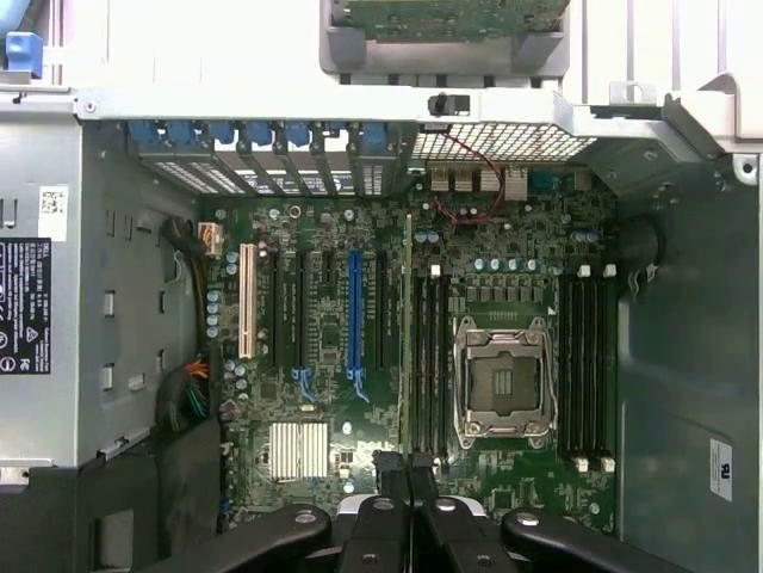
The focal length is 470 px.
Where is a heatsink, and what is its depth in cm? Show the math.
Position in the image: (299, 451)
Edge pixels: (268, 451), (328, 451)
Apparent size = 328 − 268 = 60 px
Actual size ≈ 4.5 cm
Distance from the camera = focal length × actual size ÷ apparent size = 470 × 4.5 ÷ 60 = 35.2 cm
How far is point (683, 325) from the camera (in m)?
0.290
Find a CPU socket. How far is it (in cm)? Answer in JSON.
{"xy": [501, 382], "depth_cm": 36.4}
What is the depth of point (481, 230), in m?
0.368
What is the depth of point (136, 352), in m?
0.275
